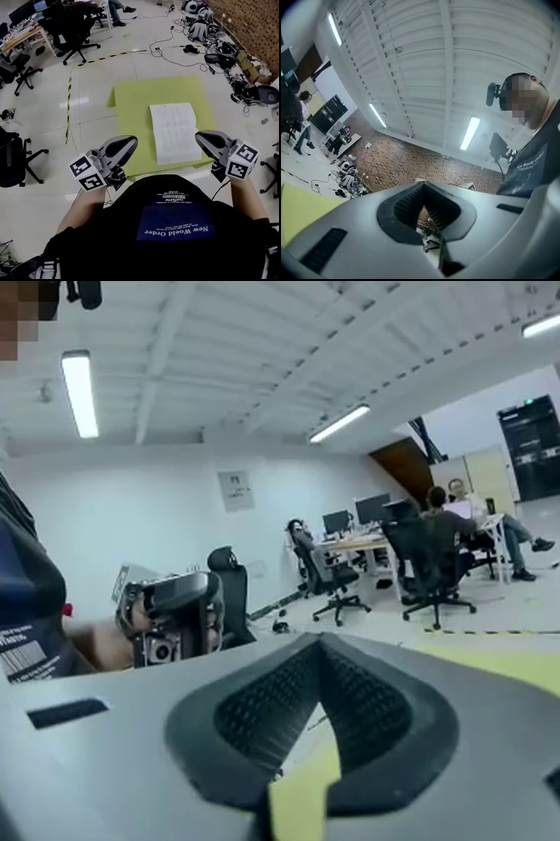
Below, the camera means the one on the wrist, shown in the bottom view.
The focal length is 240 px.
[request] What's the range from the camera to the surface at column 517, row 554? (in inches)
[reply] Close to 67 in.
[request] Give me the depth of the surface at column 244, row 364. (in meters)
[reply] Roughly 1.99 m from the viewpoint.
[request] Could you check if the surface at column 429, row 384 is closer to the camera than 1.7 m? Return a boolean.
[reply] False
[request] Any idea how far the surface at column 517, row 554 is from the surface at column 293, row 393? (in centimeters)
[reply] ~303 cm
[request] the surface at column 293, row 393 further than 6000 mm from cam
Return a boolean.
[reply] False
